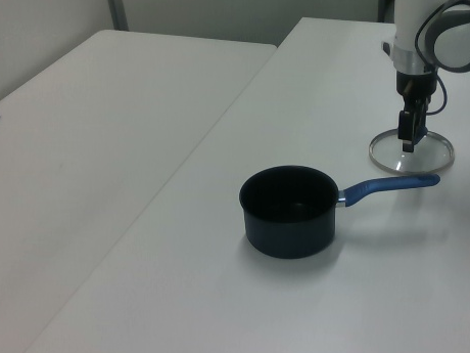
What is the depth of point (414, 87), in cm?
115.3
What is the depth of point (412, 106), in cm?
118.0
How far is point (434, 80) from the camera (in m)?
1.155
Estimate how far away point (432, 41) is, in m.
0.993
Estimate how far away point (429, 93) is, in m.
1.163
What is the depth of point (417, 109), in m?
1.183
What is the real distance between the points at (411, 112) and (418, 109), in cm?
3.7
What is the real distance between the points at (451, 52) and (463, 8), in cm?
7.2
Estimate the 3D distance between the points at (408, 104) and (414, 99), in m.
0.017
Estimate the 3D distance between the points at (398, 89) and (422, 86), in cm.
5.0
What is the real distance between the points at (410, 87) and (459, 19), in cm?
21.3
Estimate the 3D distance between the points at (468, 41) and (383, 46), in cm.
25.8
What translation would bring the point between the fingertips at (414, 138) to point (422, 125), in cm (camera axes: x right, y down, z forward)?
2.3, -2.9, 2.4
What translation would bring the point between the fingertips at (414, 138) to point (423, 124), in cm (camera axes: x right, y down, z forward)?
2.4, -3.1, 2.1
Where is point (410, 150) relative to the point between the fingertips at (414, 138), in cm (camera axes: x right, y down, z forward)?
-1.9, 2.7, -4.4
